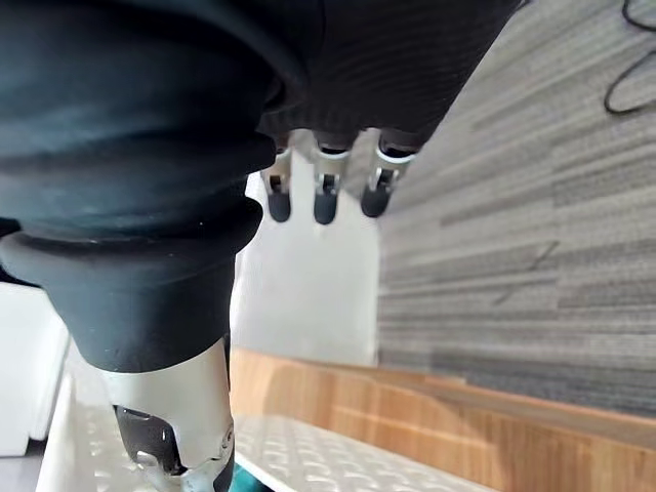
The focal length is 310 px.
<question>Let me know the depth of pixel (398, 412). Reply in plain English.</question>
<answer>It's about 119 mm away.</answer>
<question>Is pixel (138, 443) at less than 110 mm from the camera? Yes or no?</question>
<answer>yes</answer>
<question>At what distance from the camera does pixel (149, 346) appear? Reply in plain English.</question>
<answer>That's 57 mm.</answer>
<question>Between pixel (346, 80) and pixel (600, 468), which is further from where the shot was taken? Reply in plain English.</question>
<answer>Pixel (600, 468) is further.</answer>
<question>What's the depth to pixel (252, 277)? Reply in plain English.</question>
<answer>Estimated at 501 mm.</answer>
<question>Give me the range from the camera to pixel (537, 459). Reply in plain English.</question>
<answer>Around 99 mm.</answer>
